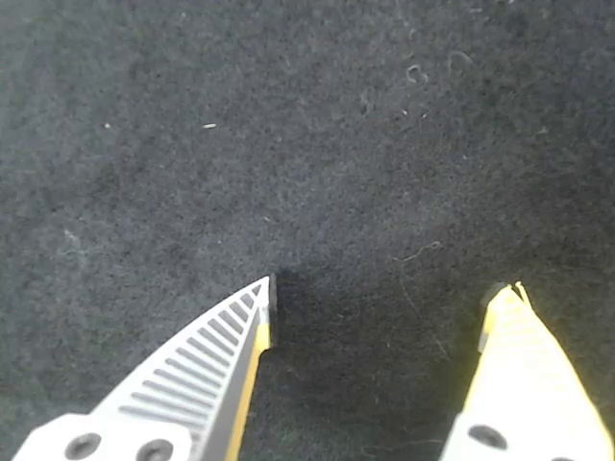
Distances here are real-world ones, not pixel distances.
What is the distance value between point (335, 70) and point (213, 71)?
3.2 centimetres

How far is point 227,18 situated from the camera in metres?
0.114

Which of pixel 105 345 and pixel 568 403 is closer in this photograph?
pixel 568 403

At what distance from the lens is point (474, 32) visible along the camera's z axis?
0.368 feet

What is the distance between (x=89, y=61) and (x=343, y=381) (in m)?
0.112

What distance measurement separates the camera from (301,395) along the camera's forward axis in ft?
0.416

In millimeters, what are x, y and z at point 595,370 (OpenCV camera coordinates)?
(84, 41, 123)

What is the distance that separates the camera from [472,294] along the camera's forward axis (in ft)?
0.398

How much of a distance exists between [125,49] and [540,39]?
0.107 m

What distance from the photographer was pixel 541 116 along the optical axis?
0.377 feet

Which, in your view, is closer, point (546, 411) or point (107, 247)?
point (546, 411)

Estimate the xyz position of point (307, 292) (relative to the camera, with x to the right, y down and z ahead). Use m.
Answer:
(0.003, 0.019, 0.122)

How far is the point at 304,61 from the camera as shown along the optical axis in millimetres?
115

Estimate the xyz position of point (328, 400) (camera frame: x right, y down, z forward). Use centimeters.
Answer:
(0.9, 5.1, 12.7)

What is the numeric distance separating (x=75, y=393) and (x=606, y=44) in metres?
0.174

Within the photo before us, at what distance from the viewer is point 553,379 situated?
81 millimetres

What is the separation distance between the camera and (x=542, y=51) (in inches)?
4.42

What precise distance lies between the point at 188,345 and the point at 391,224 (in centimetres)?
6.1

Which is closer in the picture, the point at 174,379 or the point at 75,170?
the point at 174,379

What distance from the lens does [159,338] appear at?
126 millimetres

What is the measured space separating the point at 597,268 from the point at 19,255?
16.0 cm
